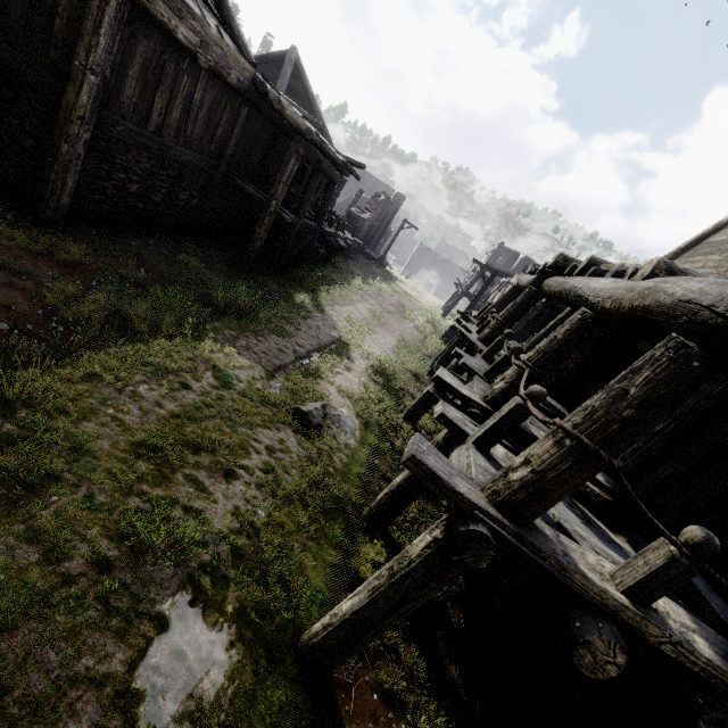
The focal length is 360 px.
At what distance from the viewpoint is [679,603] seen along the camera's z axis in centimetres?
324

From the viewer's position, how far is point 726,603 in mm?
4023

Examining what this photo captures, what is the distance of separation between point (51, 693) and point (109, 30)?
995 centimetres

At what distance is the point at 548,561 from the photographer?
2625mm

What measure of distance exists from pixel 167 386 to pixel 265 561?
3191 mm

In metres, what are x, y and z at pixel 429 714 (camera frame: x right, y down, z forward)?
(0.74, 3.98, 4.13)

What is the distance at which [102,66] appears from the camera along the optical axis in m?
7.05

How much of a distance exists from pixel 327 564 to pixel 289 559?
1.88 feet

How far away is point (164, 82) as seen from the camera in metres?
8.61

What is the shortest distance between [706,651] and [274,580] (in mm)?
3754

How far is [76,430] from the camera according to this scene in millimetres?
4215

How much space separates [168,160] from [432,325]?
16302 millimetres

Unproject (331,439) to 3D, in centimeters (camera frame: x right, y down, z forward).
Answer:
(-62, 144, 693)

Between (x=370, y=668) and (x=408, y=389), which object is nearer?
(x=370, y=668)

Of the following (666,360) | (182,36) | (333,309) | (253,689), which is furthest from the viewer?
(333,309)

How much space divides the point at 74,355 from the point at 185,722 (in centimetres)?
465

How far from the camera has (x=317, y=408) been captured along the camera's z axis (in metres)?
7.07

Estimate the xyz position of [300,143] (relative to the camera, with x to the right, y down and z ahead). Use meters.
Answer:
(-2.01, -7.00, 11.58)

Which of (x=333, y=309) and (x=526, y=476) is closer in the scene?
(x=526, y=476)

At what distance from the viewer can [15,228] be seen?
23.1ft

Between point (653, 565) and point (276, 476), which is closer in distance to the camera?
point (653, 565)

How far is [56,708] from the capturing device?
251 cm

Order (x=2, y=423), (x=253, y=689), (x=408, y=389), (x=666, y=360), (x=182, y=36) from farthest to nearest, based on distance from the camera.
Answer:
(x=408, y=389) → (x=182, y=36) → (x=2, y=423) → (x=253, y=689) → (x=666, y=360)
